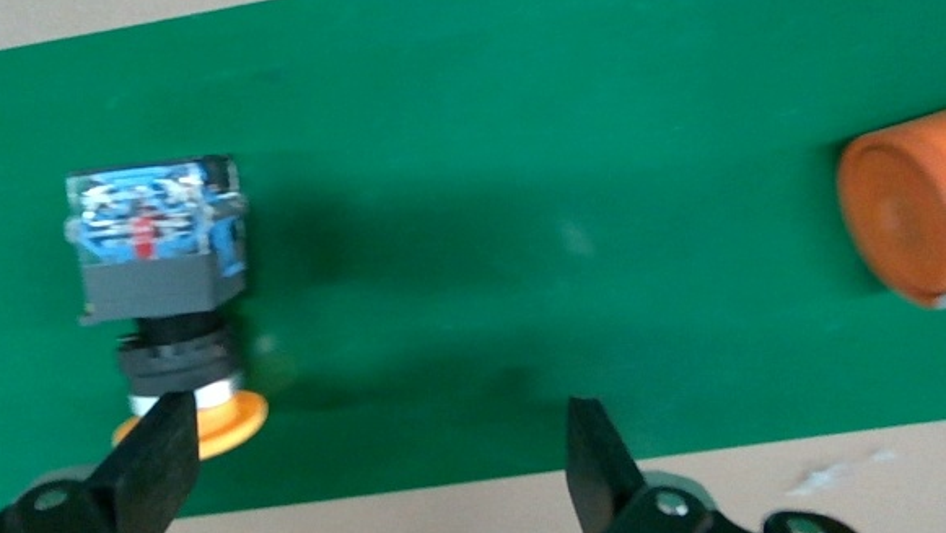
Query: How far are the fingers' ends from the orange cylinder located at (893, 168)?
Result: 14.1 cm
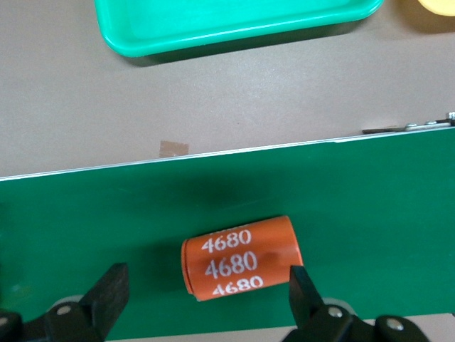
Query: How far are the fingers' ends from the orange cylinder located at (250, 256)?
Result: 3.4 cm
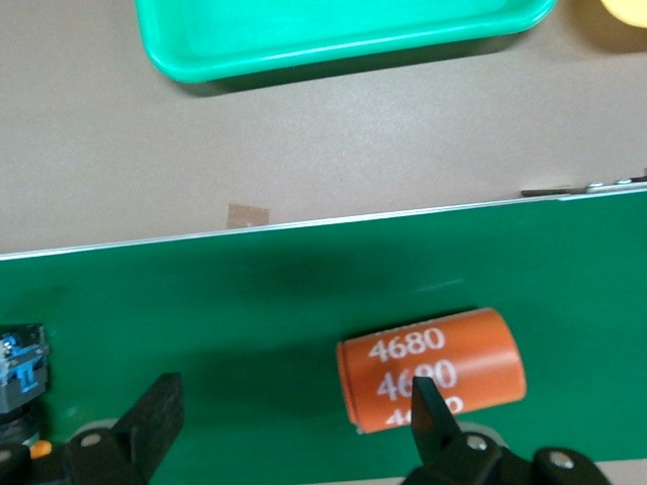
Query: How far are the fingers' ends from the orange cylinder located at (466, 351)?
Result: 7.9 cm
